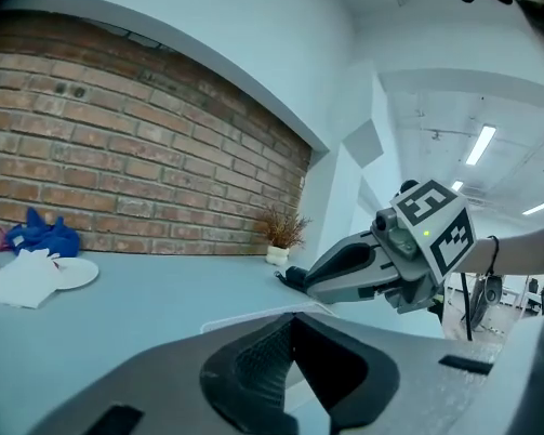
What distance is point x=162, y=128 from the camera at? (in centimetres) 46.1 centimetres or so.
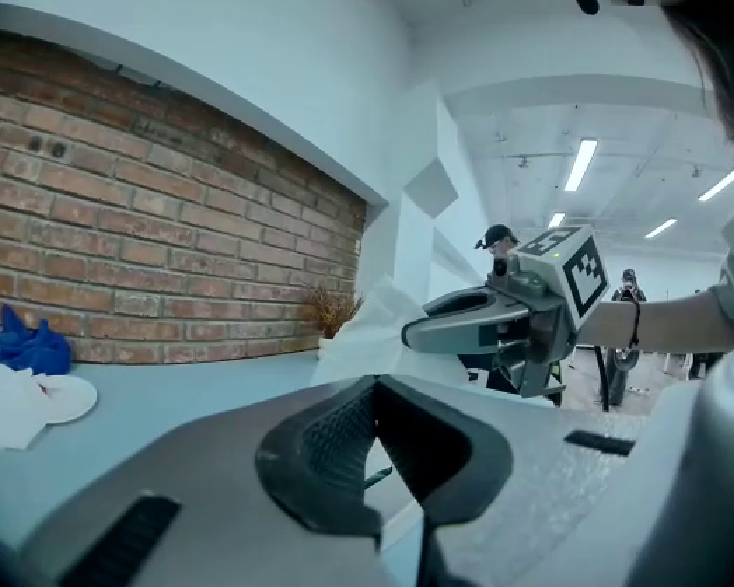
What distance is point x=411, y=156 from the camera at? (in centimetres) 84.4 centimetres or so.
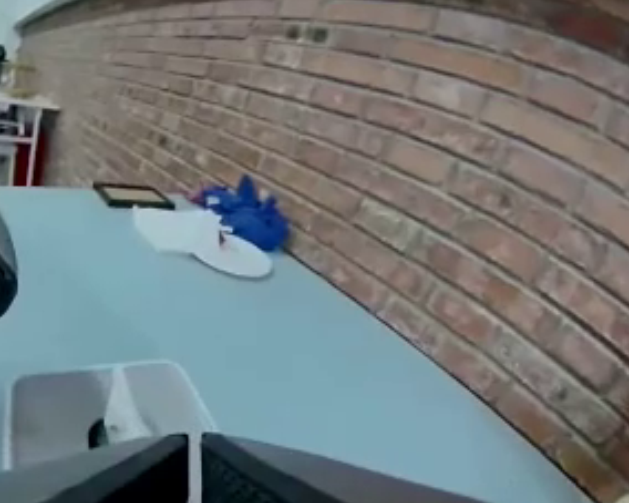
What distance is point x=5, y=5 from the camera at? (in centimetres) 209.5 centimetres or so.
